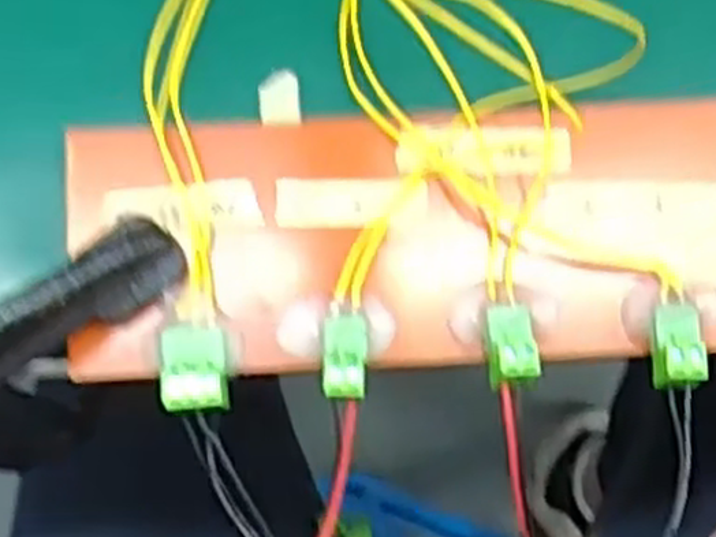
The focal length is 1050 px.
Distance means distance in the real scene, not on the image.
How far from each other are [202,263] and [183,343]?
0.087ft

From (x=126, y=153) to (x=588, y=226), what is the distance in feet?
0.456

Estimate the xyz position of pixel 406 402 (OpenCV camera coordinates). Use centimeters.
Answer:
(4.7, 13.1, 100.9)

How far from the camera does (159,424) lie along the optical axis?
52.9 centimetres

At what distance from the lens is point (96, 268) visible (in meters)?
0.279

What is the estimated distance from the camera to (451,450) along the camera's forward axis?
3.273 feet

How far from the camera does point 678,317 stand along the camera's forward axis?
0.289m

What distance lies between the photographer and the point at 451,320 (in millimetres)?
297

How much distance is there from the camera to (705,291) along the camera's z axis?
0.297 meters

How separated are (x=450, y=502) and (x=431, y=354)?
729mm

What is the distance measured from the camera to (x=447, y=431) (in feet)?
3.281

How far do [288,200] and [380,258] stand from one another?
3.1 cm

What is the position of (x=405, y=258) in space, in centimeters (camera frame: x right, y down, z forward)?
(1.4, -0.2, 30.3)

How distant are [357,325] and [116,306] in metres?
0.068

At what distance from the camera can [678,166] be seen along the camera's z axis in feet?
1.025

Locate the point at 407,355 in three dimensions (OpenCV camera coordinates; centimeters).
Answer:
(1.4, 2.5, 29.6)

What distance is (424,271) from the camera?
0.301m

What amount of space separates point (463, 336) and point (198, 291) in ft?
0.249
